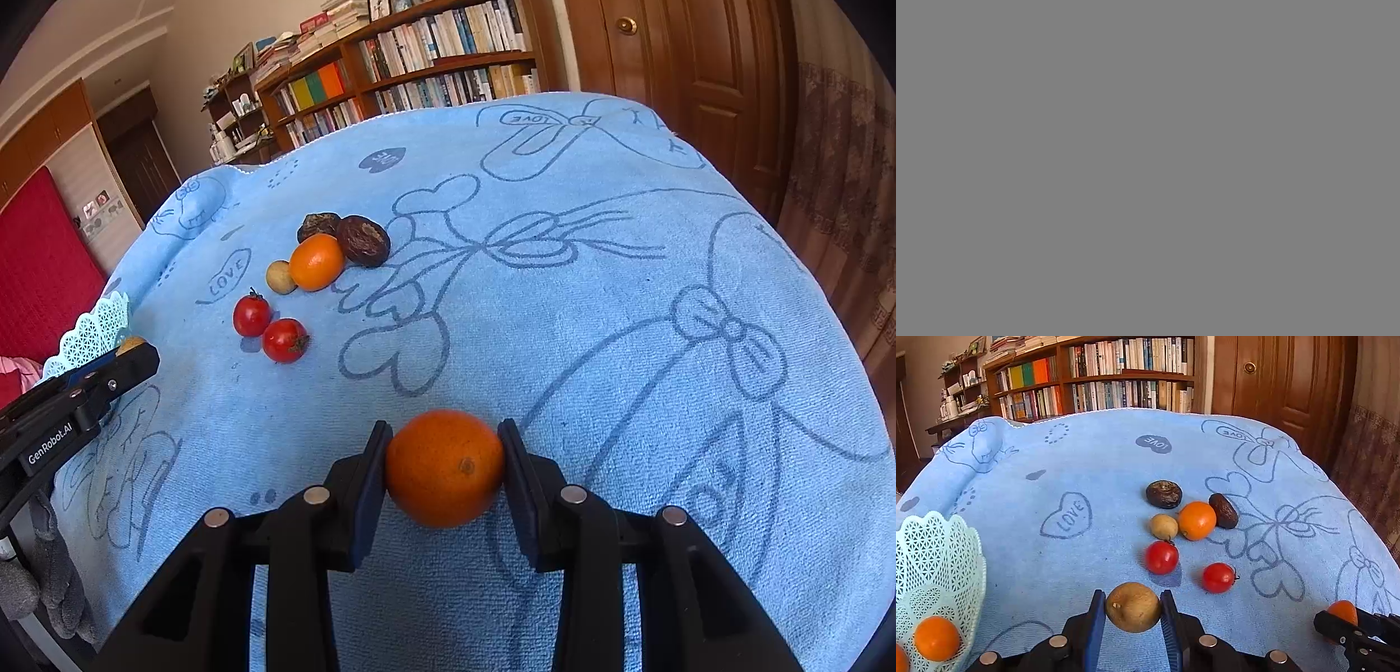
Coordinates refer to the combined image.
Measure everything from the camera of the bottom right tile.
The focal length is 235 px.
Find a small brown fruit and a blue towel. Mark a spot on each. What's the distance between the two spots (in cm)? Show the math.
Small brown fruit: pixel (1164, 527), depth ≈ 22.4 cm
Blue towel: pixel (1096, 472), depth ≈ 32.9 cm
Offset in the image plane ≈ 11.8 cm
Depth offset = 32.9 - 22.4 = 10.5 cm
Distance = √(offset in the image plane² + depth offset²) = √(11.8² + 10.5²) = 15.8 cm
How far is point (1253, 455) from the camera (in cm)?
36.8
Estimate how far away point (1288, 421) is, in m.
0.987
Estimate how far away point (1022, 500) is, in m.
0.282
